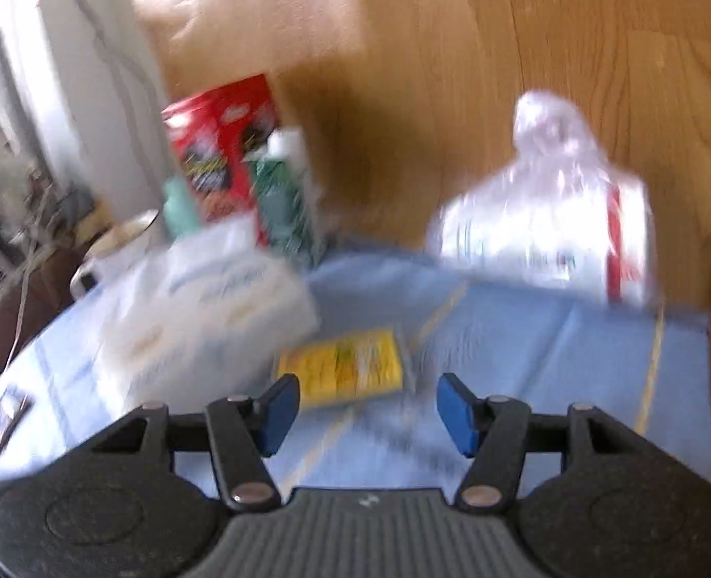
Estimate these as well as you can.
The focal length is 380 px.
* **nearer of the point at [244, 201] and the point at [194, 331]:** the point at [194, 331]
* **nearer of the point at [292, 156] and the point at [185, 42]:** the point at [292, 156]
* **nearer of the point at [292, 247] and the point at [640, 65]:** the point at [640, 65]
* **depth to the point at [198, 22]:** 39.0 cm
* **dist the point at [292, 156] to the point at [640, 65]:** 30.7 cm
